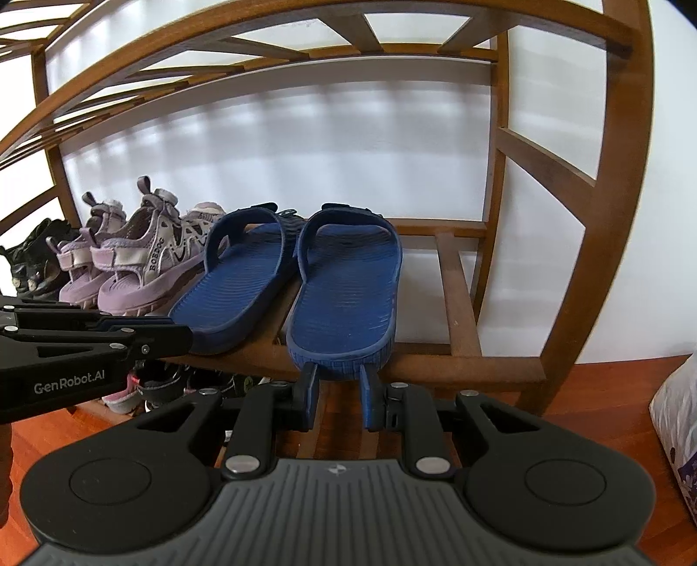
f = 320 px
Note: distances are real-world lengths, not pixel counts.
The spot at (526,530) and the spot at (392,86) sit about 13.6 in from each other.
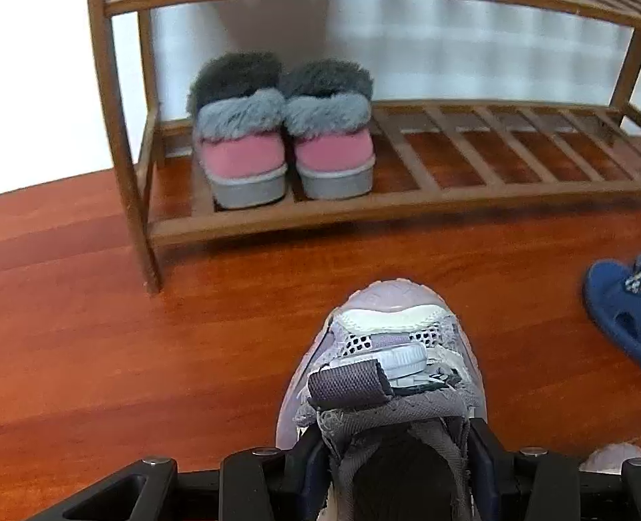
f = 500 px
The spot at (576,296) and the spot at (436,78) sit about 13.3 in from each other.
